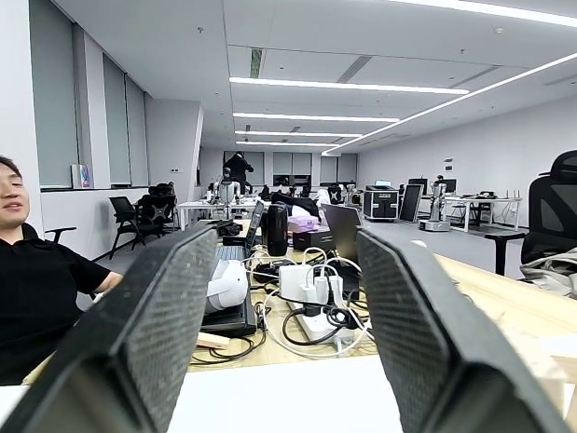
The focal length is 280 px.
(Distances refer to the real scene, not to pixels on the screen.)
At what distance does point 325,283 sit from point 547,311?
0.544 metres

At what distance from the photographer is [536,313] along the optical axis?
0.660 metres

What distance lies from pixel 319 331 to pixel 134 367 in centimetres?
50.8

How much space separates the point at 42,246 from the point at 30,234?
69mm

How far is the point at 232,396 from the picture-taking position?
37.5cm

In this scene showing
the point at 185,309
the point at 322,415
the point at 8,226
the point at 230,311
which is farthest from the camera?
the point at 8,226

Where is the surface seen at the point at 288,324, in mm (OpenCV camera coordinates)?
(0, 224, 577)

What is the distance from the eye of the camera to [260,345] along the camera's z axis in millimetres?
517

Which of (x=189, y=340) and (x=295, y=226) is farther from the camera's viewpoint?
(x=295, y=226)

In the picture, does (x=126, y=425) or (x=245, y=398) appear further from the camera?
(x=245, y=398)

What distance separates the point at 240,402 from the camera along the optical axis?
0.365 metres

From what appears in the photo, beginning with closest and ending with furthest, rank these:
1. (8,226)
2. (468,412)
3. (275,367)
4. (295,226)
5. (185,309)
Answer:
(468,412) < (185,309) < (275,367) < (8,226) < (295,226)

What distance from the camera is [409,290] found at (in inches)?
2.46

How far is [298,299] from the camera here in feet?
2.019

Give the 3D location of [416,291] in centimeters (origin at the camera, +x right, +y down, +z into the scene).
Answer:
(2.8, 1.6, 6.1)

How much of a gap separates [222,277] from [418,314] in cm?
53.9

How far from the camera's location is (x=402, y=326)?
0.066 m

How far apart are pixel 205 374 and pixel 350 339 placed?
259 millimetres

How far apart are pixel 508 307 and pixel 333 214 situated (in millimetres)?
549

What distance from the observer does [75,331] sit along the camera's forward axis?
0.052 metres

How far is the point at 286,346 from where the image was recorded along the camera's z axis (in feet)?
1.660

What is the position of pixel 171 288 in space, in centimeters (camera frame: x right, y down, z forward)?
(-2.8, 1.7, 6.7)

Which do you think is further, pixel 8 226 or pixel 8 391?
pixel 8 226
